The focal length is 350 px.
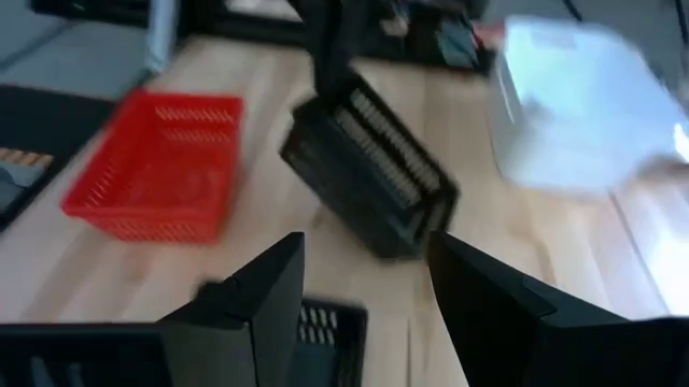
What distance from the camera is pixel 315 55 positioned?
252mm

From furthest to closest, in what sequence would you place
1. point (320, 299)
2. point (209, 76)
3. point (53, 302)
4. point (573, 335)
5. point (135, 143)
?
point (209, 76)
point (135, 143)
point (53, 302)
point (320, 299)
point (573, 335)

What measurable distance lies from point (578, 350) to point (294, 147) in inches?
8.82

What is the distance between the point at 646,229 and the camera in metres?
0.349

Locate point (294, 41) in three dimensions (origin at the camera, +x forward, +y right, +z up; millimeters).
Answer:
(532, -72, 230)

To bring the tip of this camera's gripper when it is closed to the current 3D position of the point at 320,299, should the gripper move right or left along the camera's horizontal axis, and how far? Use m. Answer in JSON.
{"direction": "left", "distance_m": 0.024}

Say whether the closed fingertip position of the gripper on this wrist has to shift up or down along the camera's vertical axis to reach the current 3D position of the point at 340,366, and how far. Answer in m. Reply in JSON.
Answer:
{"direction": "down", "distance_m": 0.098}

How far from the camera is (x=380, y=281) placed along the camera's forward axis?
0.296 m

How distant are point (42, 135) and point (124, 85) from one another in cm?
11.3

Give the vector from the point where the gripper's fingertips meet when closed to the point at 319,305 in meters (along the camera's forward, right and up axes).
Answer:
(0.110, -0.025, -0.051)

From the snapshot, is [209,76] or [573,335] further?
[209,76]

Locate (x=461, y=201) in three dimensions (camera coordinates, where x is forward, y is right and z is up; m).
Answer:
(0.360, 0.121, -0.008)

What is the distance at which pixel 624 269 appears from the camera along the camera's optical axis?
12.50 inches

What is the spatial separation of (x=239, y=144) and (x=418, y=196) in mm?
191

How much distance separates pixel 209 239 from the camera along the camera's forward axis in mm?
298

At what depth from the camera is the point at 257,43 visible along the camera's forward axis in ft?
1.779

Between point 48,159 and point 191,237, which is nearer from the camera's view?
point 191,237

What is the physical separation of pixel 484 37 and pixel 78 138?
0.560 m

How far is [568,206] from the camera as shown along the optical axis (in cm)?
36.4

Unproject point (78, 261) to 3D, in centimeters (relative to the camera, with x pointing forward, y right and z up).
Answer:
(29.1, -21.9, -5.7)

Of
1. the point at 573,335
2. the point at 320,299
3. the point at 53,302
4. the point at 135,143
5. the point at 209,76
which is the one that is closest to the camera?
the point at 573,335

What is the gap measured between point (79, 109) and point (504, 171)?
49.4 centimetres

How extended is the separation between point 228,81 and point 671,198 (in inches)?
21.33

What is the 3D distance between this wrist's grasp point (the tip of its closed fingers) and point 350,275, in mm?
195

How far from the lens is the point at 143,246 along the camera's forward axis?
0.304m

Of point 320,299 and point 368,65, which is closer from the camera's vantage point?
point 320,299

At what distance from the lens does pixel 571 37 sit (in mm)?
410
